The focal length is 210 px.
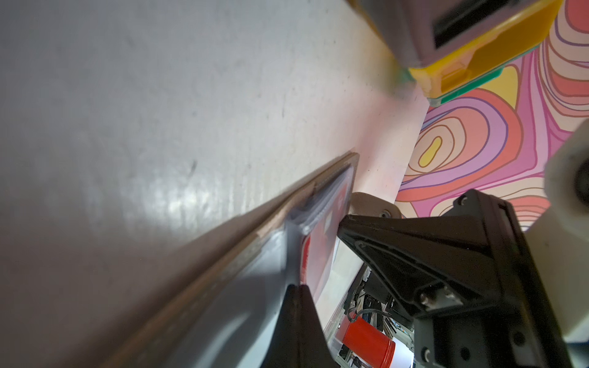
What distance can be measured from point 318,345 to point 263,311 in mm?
37

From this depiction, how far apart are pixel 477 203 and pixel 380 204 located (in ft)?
0.194

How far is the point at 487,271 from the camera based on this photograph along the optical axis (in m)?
0.106

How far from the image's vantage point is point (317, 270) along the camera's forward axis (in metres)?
0.123

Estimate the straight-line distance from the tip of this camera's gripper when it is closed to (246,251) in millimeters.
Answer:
41

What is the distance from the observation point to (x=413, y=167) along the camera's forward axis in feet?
2.177

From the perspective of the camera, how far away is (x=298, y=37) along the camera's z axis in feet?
0.193

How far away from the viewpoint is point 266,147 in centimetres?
6.4

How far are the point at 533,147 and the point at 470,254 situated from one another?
64.3cm

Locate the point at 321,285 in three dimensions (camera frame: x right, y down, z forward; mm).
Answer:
(18, 69, 147)

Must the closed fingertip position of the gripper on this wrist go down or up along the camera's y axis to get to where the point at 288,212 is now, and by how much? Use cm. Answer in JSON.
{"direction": "up", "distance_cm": 3.9}

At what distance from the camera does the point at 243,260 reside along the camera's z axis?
0.227ft

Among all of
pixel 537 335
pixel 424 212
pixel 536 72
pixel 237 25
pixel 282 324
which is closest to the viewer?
pixel 237 25

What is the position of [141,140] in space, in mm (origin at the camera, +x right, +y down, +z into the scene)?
(-28, -7, 38)

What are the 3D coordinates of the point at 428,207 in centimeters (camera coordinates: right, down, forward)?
(42.6, 7.6, 66.1)

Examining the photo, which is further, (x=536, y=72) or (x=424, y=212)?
(x=424, y=212)

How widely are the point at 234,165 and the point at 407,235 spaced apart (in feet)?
0.378

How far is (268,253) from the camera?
0.263 ft

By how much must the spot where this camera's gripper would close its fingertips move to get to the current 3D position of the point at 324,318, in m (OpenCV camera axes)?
(0.038, 0.117, 0.176)

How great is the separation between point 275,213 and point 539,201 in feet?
2.508

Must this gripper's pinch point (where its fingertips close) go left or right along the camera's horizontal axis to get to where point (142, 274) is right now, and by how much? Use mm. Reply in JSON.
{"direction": "left", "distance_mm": 34}

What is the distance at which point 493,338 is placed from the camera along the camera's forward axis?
0.365 feet

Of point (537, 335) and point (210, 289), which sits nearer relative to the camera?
point (210, 289)

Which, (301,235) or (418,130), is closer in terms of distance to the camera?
(301,235)

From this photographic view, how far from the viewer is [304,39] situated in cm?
6.1

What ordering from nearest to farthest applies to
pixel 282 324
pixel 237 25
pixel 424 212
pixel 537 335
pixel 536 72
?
pixel 237 25 < pixel 282 324 < pixel 537 335 < pixel 536 72 < pixel 424 212

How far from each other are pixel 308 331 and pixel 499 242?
12.3 cm
